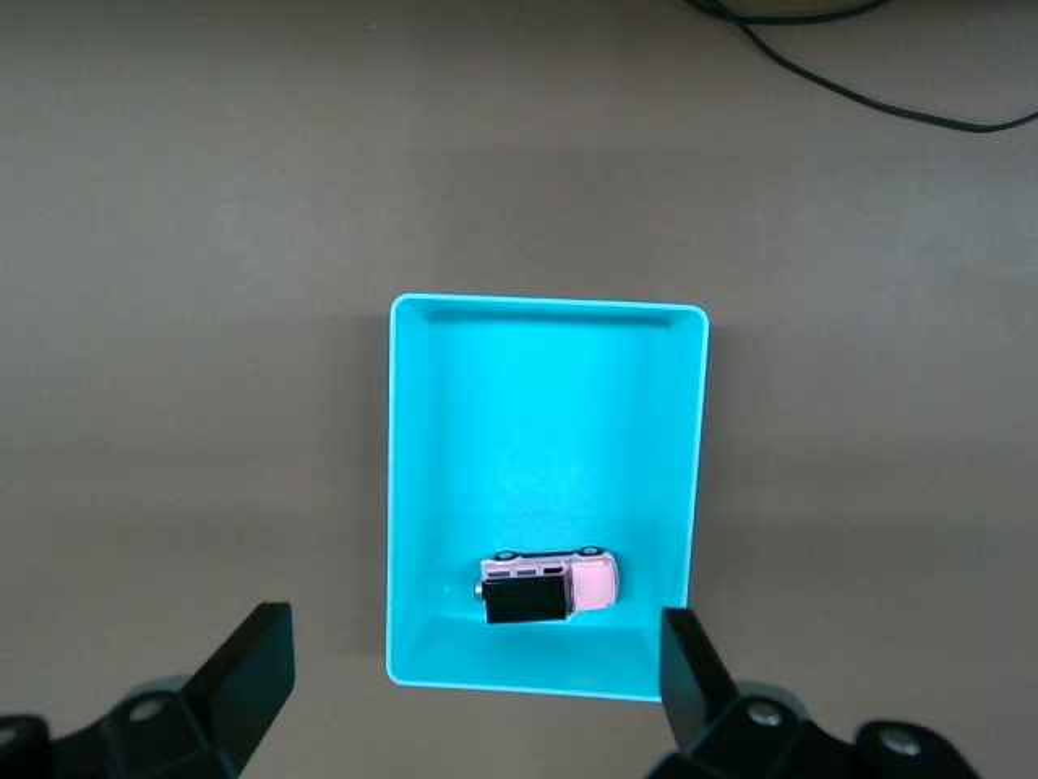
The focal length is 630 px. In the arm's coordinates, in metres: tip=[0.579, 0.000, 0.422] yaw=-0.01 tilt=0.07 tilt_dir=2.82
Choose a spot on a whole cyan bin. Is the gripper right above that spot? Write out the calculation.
Whole cyan bin: pixel (545, 417)
Where the gripper would land: (536, 413)
Offset right in the image ≈ 0.008 m
Offset up in the image ≈ -0.004 m
Image right, in the arm's axes = (cos(yaw), sin(yaw)) = (cos(-0.01), sin(-0.01)) = (1.000, -0.010)
Image up, in the arm's axes = (-sin(yaw), cos(yaw)) = (0.010, 1.000)
Move = offset right × image right + offset up × image up = 0.008 × (1.000, -0.010) + (-0.004) × (0.010, 1.000) = (0.008, -0.004) m
New position = tip + move = (0.579, 0.000) + (0.008, -0.004) = (0.587, -0.004) m
Length of the move = √(0.008² + (-0.004)²) = 0.009 m
Lined up (within 0.02 m)? 0.009 < 0.02, so yes
